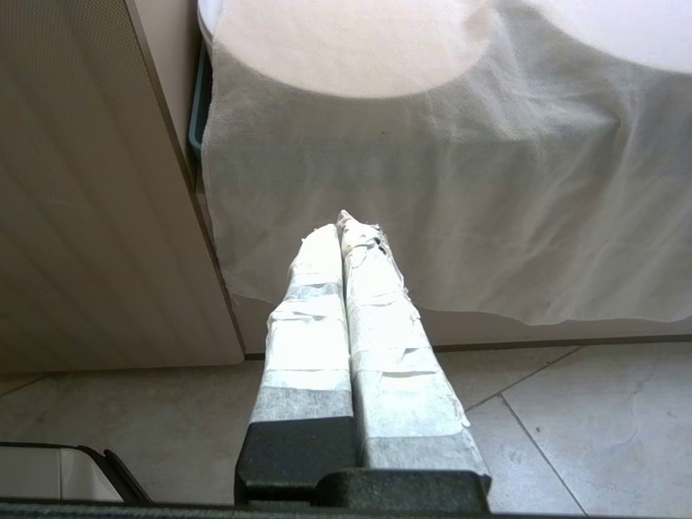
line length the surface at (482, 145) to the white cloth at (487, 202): 61 mm
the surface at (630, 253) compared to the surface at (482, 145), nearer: The surface at (482, 145)
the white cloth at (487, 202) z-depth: 402 mm
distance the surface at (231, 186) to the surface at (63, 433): 537 mm
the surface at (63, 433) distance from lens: 644 mm
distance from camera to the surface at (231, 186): 362 mm
